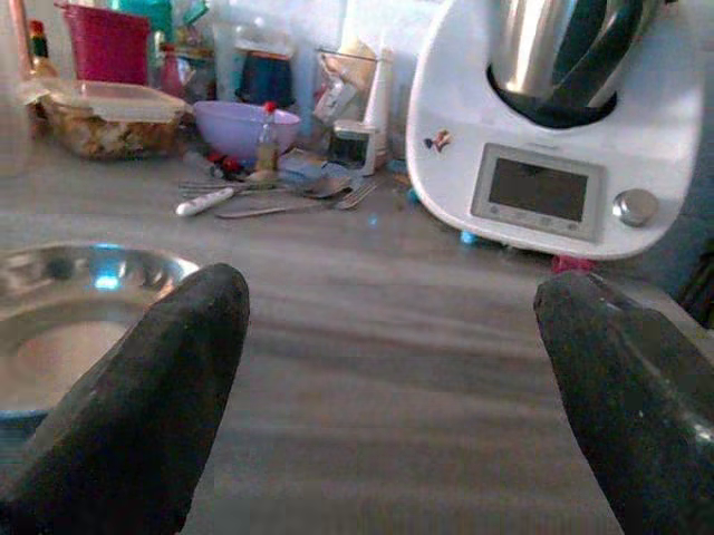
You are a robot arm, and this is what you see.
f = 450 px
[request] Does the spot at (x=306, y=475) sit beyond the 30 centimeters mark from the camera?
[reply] nope
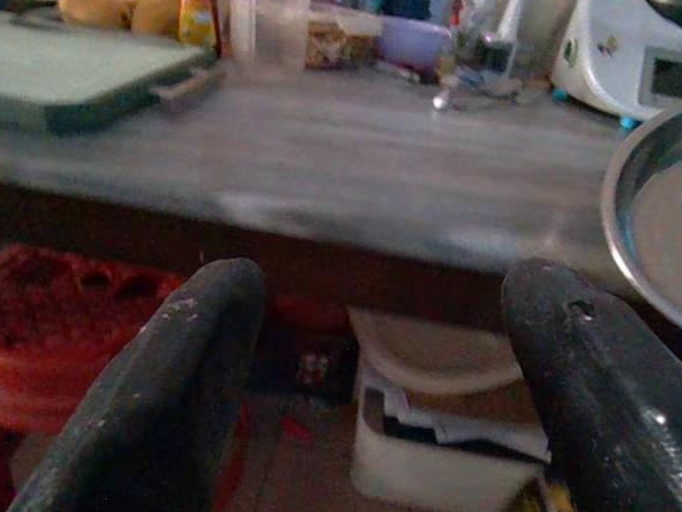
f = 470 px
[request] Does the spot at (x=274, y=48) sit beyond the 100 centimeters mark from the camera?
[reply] nope
